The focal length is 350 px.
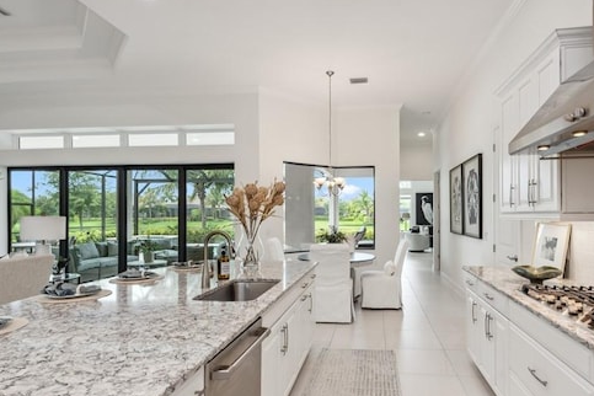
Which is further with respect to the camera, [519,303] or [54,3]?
[54,3]

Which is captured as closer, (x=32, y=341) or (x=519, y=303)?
(x=32, y=341)

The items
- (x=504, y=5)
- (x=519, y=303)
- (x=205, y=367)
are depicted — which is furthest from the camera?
(x=504, y=5)

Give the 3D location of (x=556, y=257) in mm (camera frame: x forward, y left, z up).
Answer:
(2438, -1936, -445)

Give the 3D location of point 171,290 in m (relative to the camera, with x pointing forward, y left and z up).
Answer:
(2.23, 0.76, -0.58)

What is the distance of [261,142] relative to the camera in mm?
6037

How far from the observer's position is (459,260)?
226 inches

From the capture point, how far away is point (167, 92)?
20.7ft

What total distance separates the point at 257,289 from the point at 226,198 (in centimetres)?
70

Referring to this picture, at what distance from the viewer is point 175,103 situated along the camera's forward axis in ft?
20.7

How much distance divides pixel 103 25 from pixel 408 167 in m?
8.45

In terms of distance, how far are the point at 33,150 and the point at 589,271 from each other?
8.01 metres

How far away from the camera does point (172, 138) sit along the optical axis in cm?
657

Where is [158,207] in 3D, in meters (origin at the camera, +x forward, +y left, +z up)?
(6.50, 2.40, -0.18)

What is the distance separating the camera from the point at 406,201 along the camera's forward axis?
15250mm

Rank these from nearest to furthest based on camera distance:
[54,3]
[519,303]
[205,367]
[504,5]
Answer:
[205,367] < [519,303] < [504,5] < [54,3]

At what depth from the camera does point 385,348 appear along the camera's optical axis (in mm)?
3469

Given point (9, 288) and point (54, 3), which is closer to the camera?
point (9, 288)

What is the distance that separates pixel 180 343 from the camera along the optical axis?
129 centimetres

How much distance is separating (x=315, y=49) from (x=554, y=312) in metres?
4.08

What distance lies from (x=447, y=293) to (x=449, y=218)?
1.52 m

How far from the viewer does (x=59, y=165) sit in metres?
6.68

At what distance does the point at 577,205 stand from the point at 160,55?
5041 mm
